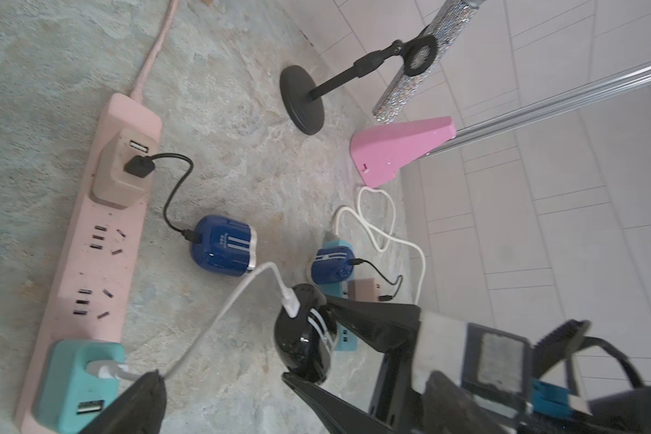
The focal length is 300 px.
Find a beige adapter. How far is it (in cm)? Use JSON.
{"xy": [117, 185], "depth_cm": 19.2}
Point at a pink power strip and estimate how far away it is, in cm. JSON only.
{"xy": [88, 301], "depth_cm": 20.3}
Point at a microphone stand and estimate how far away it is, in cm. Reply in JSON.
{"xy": [302, 94], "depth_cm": 52.0}
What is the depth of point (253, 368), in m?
0.33
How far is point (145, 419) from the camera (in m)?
0.08
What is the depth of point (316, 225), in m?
0.50
